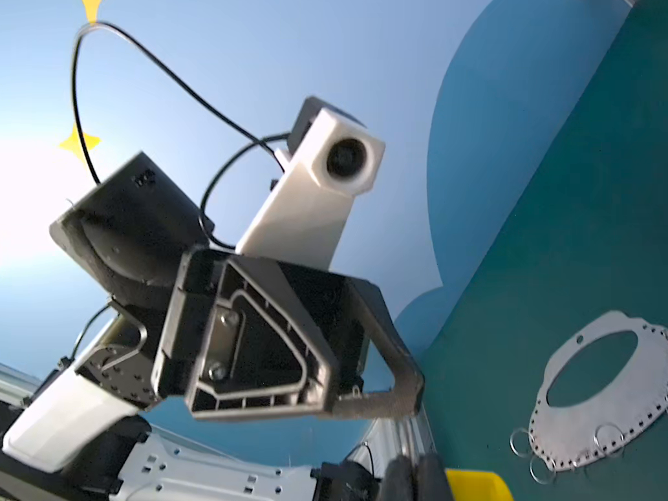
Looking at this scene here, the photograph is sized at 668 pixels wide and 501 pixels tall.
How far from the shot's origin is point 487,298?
63.0 centimetres

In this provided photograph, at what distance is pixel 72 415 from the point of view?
38.7 cm

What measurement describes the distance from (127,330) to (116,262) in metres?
0.049

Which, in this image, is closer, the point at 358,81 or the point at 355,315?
the point at 355,315

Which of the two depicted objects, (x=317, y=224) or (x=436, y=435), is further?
(x=436, y=435)

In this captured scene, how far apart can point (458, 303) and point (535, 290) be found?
0.200m

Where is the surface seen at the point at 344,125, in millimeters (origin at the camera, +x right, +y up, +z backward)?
(6, 53, -196)

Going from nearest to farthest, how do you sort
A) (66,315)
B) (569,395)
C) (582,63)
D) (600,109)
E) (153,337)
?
(153,337) < (569,395) < (600,109) < (582,63) < (66,315)

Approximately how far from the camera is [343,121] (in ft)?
0.642

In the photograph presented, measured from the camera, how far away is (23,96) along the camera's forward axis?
704 millimetres

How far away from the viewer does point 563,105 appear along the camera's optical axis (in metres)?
0.667

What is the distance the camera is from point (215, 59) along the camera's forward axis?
0.680m

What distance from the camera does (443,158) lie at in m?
0.703

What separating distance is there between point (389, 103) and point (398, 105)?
0.014 m

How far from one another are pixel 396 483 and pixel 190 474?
44.2 cm

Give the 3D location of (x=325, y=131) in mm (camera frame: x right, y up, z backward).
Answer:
(-2, 50, -195)

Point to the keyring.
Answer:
(601,437)

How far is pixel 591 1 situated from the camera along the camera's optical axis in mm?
628
